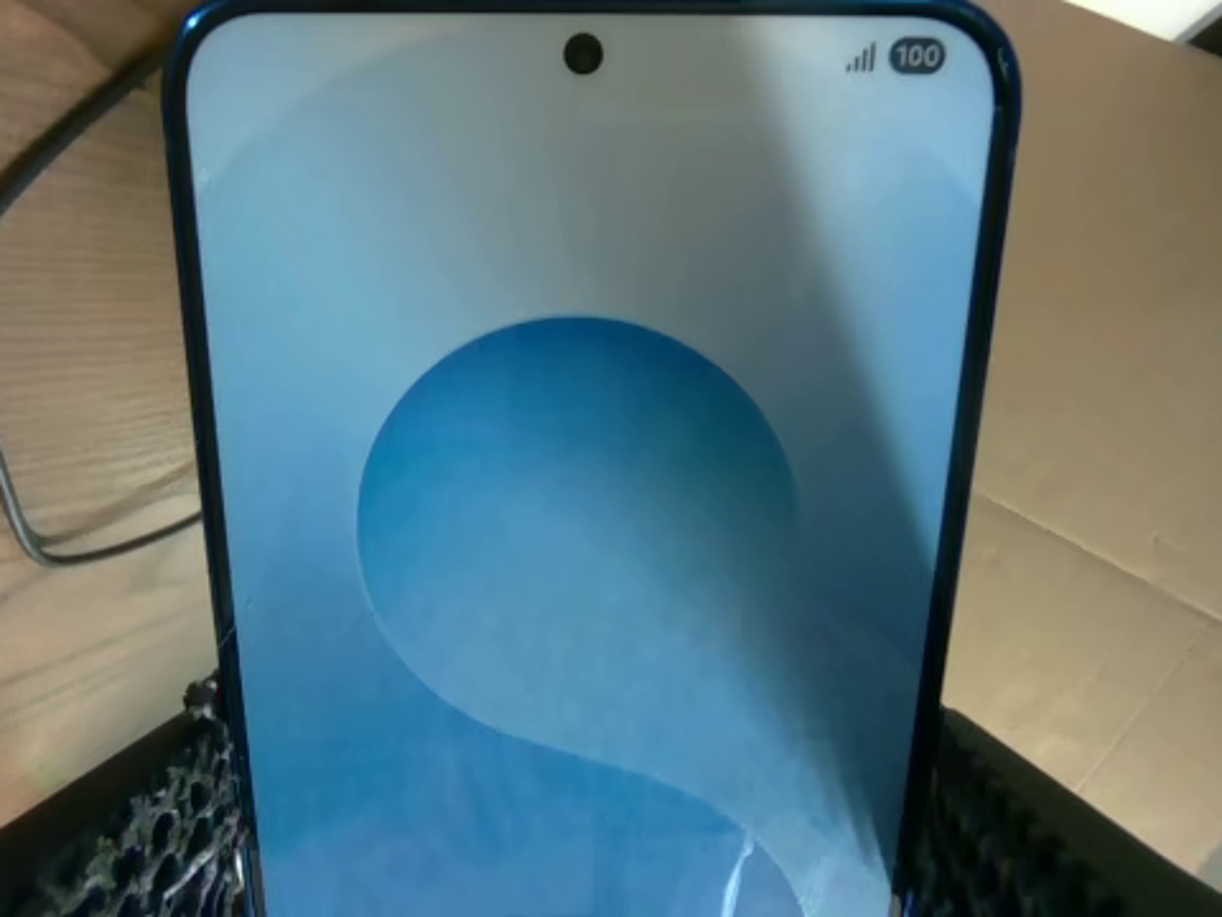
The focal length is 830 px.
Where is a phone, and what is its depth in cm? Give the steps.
Pixel: (591, 233)
Edge pixels: (199, 459), (971, 459)
Apparent span = 971 − 199 = 772 px
True span ≈ 7.6 cm
Distance = focal length × true span / apparent span = 830 × 7.6 / 772 = 8.2 cm
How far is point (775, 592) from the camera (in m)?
0.084
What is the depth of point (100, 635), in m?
0.379
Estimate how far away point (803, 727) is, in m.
0.088
